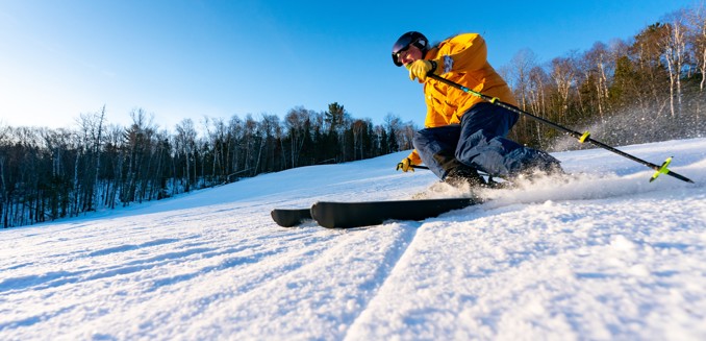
Q1. I'm curious how wide the yellow ski jacket is. I need it in feet. Return JSON.
A1. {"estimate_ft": 2}

Q2. Where along the depth axis is the man, counting from the camera? I need it in feet. Return JSON.
A2. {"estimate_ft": 6}

